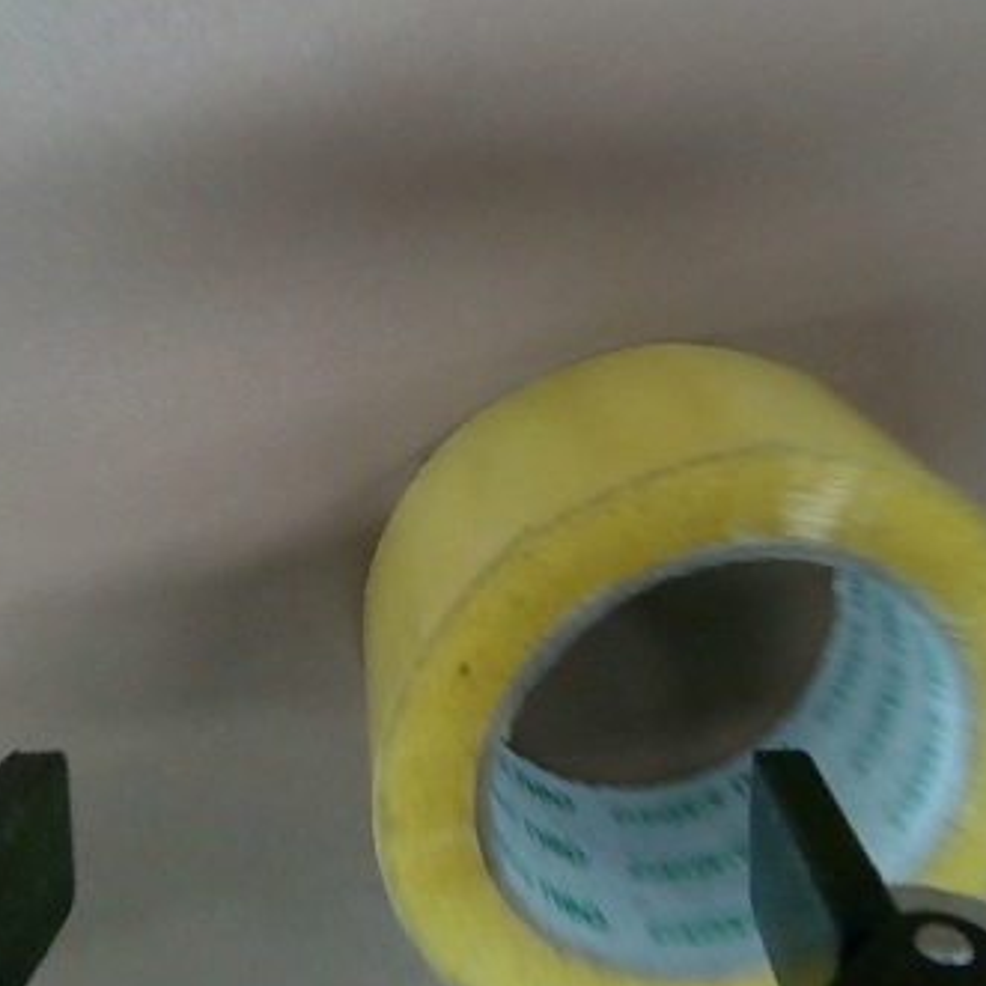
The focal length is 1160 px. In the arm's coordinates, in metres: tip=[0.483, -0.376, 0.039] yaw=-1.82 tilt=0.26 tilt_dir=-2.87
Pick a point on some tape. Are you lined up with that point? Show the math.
Tape: at (716, 689)
Going straight down, the gripper lands at: (413, 777)
Error right in the picture ≈ 0.060 m
Error up in the picture ≈ -0.023 m, after correcting for the viewing angle (in raw pixels, the point is above the landing spot)
Picture right, in the arm's axes = (cos(yaw), sin(yaw)) = (cos(-1.82), sin(-1.82)) = (-0.247, -0.969)
Picture up, in the arm's axes = (-sin(yaw), cos(yaw)) = (0.969, -0.247)
Move = error right × picture right + error up × picture up = 0.060 × (-0.247, -0.969) + (-0.023) × (0.969, -0.247) = (-0.037, -0.052) m
New position = tip + move = (0.483, -0.376) + (-0.037, -0.052) = (0.446, -0.428) m
Length of the move = √((-0.037)² + (-0.052)²) = 0.064 m
Lined up (within 0.02 m)? 0.064 ≥ 0.02, so no
